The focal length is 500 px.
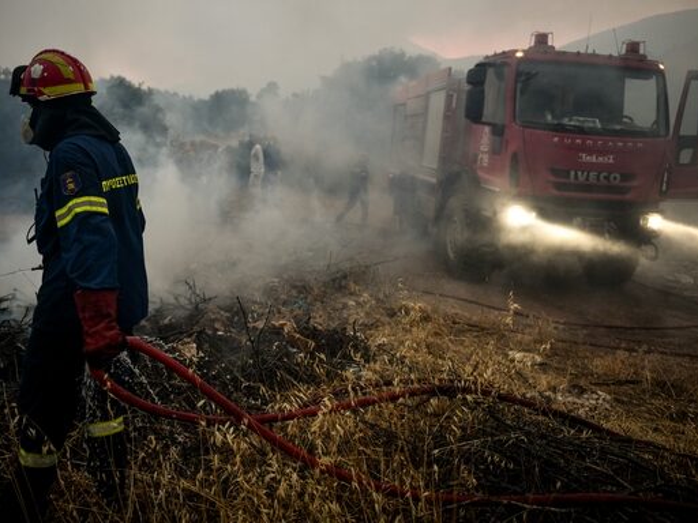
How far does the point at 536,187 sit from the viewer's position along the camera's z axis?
6.46 metres

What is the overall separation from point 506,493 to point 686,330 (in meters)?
5.09

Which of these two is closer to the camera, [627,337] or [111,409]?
[111,409]

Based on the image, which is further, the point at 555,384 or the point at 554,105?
the point at 554,105

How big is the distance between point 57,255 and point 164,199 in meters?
9.08

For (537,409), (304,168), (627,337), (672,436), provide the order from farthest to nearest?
1. (304,168)
2. (627,337)
3. (672,436)
4. (537,409)

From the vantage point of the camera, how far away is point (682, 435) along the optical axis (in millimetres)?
3293

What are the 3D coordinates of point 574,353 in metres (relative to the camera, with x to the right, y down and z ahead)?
(2.21, 0.91, 5.04)

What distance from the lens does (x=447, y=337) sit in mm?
4989

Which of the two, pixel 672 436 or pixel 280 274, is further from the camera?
pixel 280 274

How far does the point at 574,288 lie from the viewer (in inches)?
309

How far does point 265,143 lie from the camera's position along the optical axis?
14.6 m

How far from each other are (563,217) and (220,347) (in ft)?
16.0

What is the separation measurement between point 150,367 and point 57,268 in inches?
53.7

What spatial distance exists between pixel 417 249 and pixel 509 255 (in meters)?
2.80

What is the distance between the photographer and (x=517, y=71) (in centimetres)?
665

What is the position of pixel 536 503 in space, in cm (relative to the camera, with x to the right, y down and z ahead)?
(73, 95, 200)

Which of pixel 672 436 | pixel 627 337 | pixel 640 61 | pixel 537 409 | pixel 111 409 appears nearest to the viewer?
pixel 111 409

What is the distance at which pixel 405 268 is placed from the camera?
8421 mm

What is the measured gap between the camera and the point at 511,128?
6.61 metres

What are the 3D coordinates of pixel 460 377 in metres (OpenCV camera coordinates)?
(0.64, 0.67, 2.92)

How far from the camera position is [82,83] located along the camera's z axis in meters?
2.30

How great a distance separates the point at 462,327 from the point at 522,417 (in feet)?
9.23
